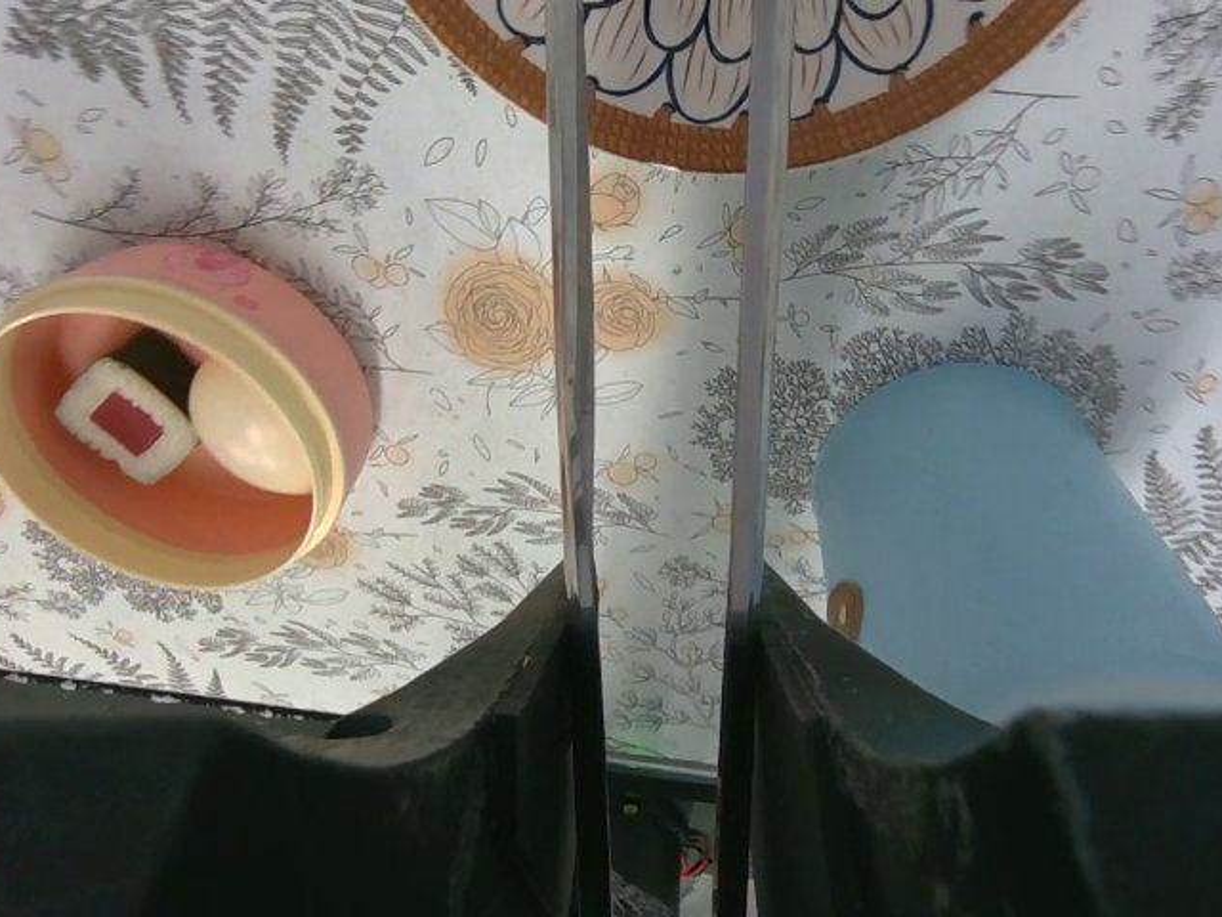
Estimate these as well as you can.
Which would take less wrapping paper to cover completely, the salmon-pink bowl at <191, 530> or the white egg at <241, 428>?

The white egg

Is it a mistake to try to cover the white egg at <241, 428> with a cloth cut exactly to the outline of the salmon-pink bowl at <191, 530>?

No

